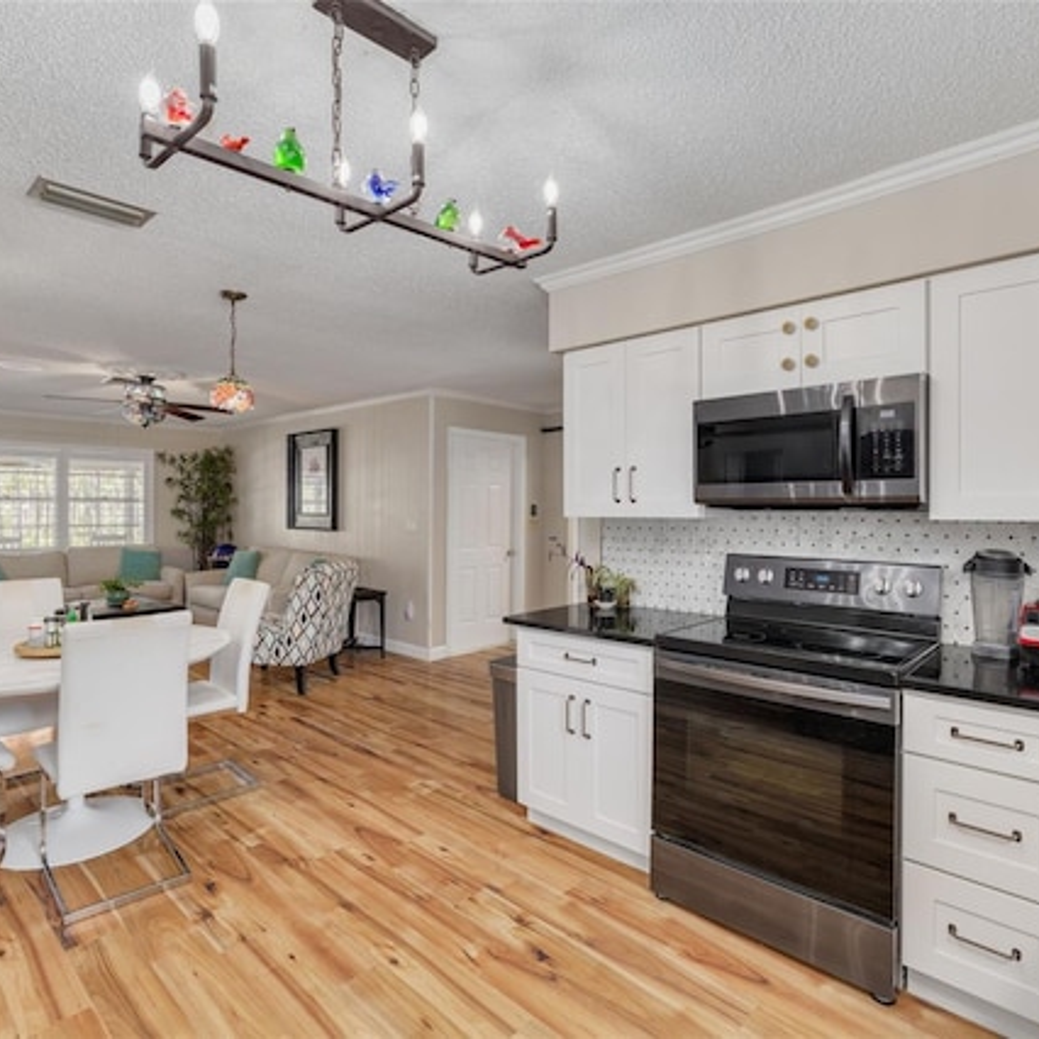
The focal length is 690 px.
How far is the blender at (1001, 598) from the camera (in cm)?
217.6
